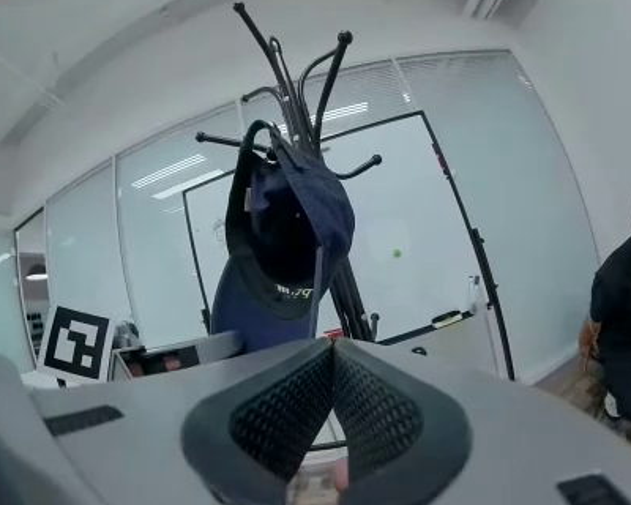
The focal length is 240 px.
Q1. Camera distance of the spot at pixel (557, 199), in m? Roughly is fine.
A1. 1.10 m or so.

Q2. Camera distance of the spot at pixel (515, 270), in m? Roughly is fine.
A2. 1.14 m or so.

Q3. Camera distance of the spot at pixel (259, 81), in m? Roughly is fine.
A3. 1.36 m or so.

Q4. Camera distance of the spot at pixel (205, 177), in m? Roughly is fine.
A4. 1.38 m or so.

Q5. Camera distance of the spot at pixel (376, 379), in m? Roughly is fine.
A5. 0.08 m or so.

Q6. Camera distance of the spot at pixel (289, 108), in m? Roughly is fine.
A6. 0.41 m or so.

